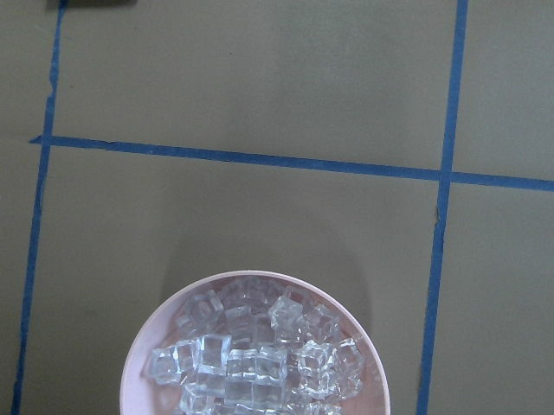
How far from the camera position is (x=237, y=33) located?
401 mm

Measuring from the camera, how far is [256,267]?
0.394 meters

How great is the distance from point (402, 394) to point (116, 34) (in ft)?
1.500

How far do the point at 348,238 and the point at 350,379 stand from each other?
126mm

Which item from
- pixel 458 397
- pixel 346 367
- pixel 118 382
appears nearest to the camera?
pixel 346 367

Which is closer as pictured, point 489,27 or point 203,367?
point 203,367

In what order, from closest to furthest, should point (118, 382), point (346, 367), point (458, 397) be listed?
point (346, 367)
point (458, 397)
point (118, 382)

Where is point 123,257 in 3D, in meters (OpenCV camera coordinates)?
(-0.157, 0.052, 0.407)

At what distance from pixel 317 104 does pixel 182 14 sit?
167 millimetres

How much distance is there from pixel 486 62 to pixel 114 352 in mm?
462

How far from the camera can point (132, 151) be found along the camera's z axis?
408 mm

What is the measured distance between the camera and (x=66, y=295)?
41.1 cm

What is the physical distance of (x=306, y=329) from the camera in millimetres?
331

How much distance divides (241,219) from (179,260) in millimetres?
76

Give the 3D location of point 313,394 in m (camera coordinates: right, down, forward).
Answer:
(0.029, 0.156, 0.330)

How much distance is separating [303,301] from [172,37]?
0.957ft

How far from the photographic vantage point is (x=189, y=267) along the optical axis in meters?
0.400

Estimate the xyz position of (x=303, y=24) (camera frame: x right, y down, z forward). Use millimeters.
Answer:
(25, -180, 396)

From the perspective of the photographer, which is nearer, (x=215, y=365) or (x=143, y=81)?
(x=215, y=365)

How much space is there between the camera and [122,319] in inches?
15.93

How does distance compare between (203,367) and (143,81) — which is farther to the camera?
(143,81)

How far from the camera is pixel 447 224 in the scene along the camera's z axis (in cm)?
37.9

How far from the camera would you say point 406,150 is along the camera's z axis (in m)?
0.384
